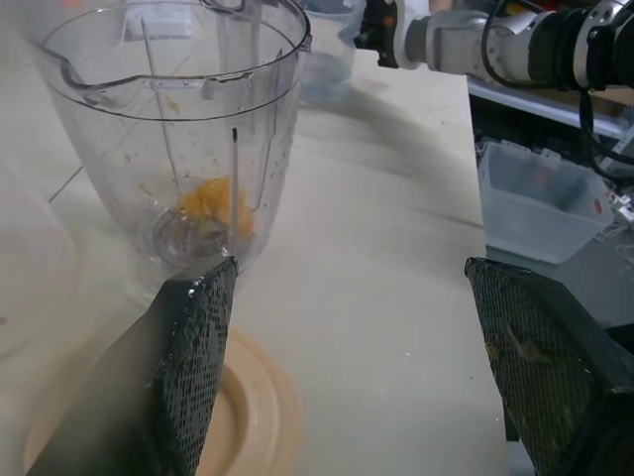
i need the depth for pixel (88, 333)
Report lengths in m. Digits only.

0.257

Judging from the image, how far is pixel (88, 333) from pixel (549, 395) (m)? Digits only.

0.274

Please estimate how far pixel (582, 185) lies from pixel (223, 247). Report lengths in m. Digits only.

1.162

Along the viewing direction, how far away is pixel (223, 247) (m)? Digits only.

0.235

